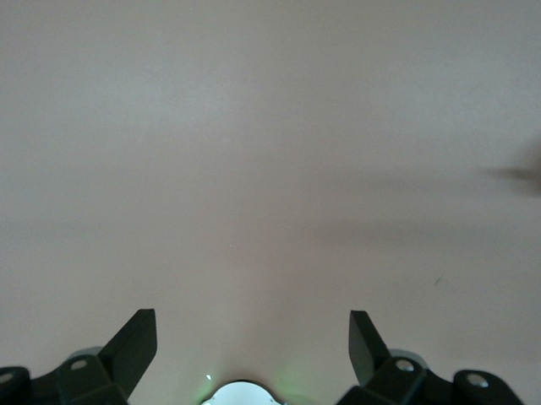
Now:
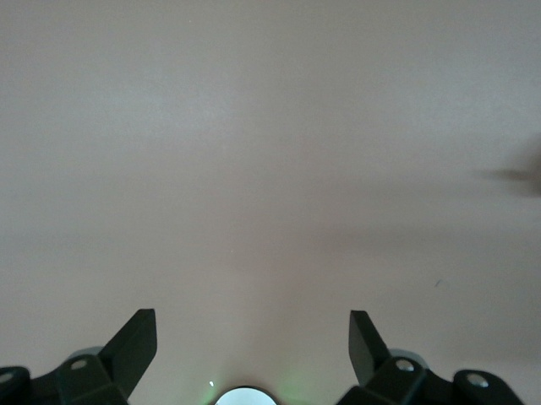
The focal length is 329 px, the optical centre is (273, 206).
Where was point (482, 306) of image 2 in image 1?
[481, 305]
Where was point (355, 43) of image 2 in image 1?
[361, 35]
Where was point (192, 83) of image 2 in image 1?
[192, 73]
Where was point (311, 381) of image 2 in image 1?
[308, 376]
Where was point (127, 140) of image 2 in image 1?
[125, 131]
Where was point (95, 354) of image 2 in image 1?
on the gripper
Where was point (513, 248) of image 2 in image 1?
[514, 247]
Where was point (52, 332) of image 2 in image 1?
[49, 324]
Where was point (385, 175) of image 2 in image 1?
[387, 172]
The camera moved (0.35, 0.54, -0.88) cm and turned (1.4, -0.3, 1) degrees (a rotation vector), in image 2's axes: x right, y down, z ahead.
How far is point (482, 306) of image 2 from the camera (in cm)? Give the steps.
Same point in image 1: (481, 305)
Lens distortion: small
Corrected for the turn = (481, 305) rotated by (-1.4, 0.3, -1) degrees = (487, 310)
Disparity in x = 487 - 482 = 5 px, too small to triangulate
Depth by eye: about 65.4 cm
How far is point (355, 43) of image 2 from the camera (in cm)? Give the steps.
Same point in image 1: (361, 35)
Lens distortion: small
Corrected for the turn = (361, 35) rotated by (-1.4, 0.3, -1) degrees = (359, 43)
Disparity in x = 359 - 355 = 4 px, too small to triangulate
Depth by eye: about 56.7 cm
